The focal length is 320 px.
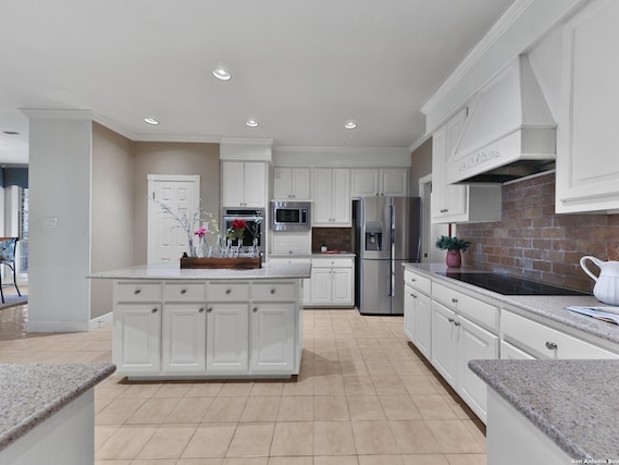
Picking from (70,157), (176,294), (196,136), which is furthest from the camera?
(196,136)

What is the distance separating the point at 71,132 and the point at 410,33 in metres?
3.99

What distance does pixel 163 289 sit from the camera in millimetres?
2611

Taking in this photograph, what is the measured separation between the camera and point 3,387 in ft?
2.39

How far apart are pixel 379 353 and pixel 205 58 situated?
316cm

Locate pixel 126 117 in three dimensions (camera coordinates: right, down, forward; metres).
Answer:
(-2.29, -1.45, 4.11)

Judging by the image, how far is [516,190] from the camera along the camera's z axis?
260cm

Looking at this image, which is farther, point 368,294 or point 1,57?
point 368,294

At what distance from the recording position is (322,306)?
203 inches

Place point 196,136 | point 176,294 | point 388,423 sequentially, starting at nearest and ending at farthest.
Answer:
point 388,423 → point 176,294 → point 196,136

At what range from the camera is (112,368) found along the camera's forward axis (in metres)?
0.93

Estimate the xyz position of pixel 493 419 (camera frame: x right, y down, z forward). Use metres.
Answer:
(0.48, 0.49, 0.83)

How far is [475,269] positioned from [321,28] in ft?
8.26

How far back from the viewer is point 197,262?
3.10 m

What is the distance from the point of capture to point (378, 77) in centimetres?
293

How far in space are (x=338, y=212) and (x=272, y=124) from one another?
1.82 metres

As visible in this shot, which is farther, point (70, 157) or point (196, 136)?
point (196, 136)

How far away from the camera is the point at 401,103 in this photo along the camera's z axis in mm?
3507

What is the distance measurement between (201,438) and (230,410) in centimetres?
31

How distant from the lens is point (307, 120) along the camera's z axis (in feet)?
13.4

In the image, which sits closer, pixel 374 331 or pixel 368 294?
pixel 374 331

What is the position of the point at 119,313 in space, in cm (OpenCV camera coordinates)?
(-152, 65, 263)

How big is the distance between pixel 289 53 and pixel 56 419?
8.63 feet
